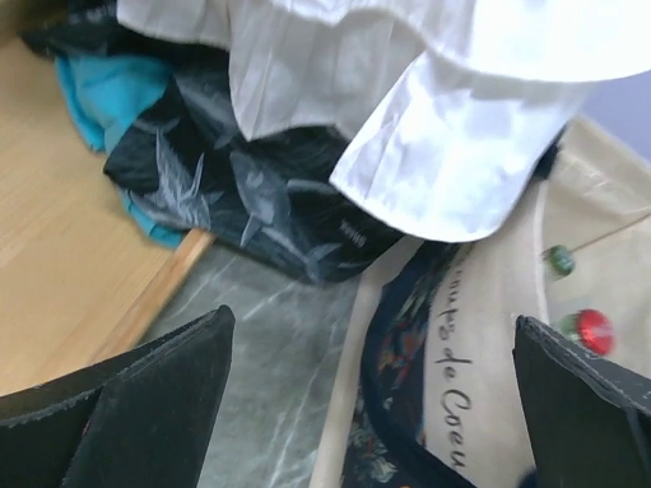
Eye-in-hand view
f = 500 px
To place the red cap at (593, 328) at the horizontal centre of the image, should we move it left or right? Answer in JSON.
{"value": "left"}
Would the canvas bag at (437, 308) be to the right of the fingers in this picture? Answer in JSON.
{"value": true}
